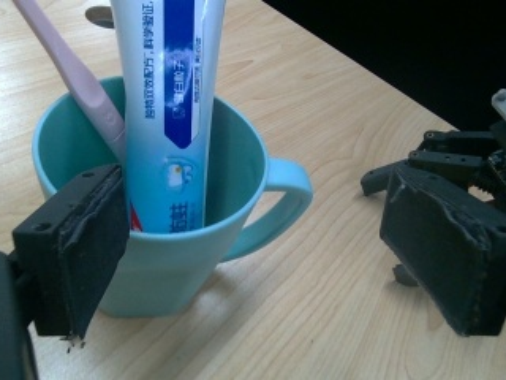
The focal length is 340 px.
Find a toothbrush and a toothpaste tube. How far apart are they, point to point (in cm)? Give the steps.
Toothbrush: at (86, 89), depth ≈ 13.3 cm
Toothpaste tube: at (168, 29), depth ≈ 11.4 cm
Offset in the image plane ≈ 3.8 cm
Depth offset = 13.3 − 11.4 = 1.9 cm
Straight-line distance = √(offset in the image plane² + depth offset²) = √(3.8² + 1.9²) = 4.2 cm
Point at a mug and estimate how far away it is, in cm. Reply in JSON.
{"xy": [168, 263], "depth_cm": 12.4}
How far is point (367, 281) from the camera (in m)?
0.243
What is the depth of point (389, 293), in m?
0.241
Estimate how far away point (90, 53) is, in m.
0.323
